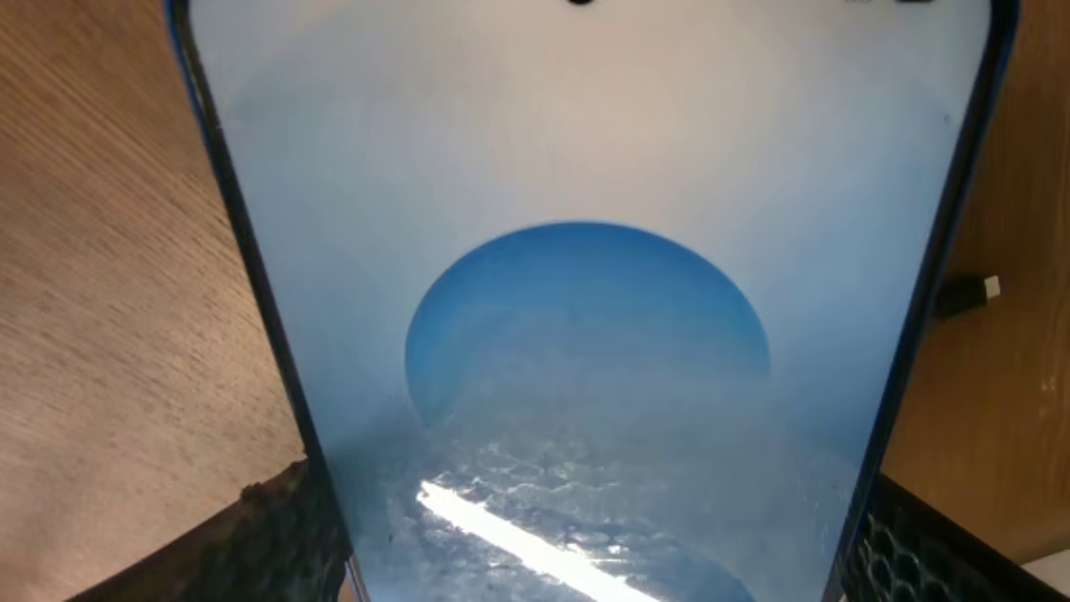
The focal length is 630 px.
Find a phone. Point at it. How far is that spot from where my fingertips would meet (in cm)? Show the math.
Where the fingertips would meet: pixel (598, 500), depth ≈ 9.5 cm
Phone: pixel (593, 142), depth ≈ 6.1 cm
Ahead = object depth - fingertip depth = 6.1 - 9.5 = -3.4 cm
Right of the fingertips ≈ 0.0 cm
Down from the fingertips ≈ -4.7 cm
Distance = √(ahead² + right² + down²) = √((-3.4)² + 0.0² + (-4.7)²) = 5.8 cm
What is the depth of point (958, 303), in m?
0.235
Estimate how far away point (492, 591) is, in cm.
9.4
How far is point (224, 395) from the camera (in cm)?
20.7
